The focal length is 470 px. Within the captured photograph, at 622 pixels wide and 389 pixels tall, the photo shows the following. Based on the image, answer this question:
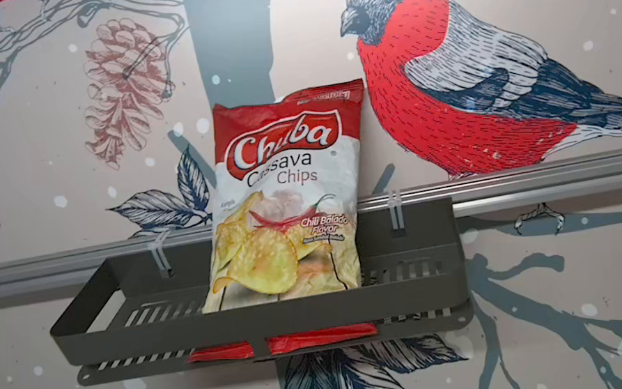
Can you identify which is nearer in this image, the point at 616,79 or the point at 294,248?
the point at 294,248

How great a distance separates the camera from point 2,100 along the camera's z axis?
25.14 inches

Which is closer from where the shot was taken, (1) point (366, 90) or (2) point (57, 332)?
(2) point (57, 332)

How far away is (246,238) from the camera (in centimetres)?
47.0

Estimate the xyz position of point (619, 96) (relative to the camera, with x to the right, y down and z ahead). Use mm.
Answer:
(352, -104, 494)

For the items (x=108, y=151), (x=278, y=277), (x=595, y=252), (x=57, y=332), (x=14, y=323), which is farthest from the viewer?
(x=14, y=323)

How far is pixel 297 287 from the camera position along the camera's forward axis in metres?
0.432

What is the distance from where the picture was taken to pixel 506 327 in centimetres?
57.2

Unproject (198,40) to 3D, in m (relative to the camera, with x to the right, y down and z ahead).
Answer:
(-0.130, -0.173, 0.585)

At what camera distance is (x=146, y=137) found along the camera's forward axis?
61.8 centimetres

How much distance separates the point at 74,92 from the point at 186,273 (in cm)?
25.7

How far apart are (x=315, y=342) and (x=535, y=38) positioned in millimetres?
390

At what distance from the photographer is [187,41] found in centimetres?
58.8

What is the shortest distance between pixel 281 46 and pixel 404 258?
27.5cm

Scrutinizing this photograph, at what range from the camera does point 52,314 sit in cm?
67.5

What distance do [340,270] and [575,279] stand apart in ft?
1.042

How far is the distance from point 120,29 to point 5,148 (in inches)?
8.26

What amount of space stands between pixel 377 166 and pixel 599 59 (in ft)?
0.902

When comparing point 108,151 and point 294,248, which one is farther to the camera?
point 108,151

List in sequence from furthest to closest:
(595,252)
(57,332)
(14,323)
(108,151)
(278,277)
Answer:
(14,323), (108,151), (595,252), (57,332), (278,277)

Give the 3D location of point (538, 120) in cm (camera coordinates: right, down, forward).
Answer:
(26.7, -8.1, 51.9)

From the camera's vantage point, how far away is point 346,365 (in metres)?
0.620

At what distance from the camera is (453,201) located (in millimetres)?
489
